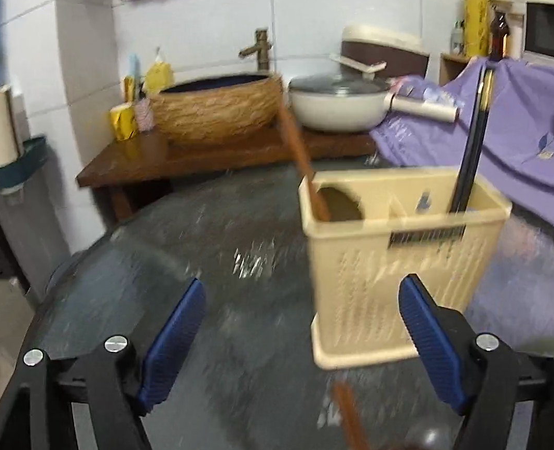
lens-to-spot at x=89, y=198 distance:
83.8 cm
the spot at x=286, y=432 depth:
22.1 cm
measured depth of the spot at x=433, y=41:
104.5 cm
